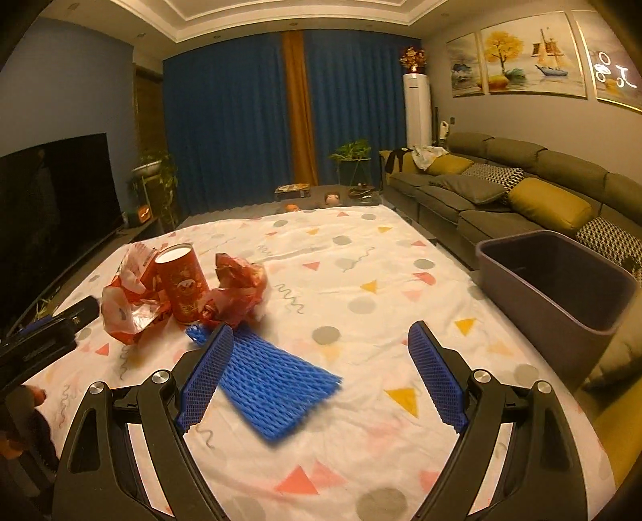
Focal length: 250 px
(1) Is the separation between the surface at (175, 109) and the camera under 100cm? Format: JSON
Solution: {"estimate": false}
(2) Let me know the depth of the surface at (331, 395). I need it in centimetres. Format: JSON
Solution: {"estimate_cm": 18.3}
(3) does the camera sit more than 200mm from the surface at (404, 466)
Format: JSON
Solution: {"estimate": false}
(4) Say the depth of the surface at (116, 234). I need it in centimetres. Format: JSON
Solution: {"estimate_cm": 152.2}
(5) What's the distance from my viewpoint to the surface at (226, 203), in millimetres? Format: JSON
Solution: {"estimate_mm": 3154}
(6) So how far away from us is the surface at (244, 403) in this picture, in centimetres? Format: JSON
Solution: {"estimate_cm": 16.8}
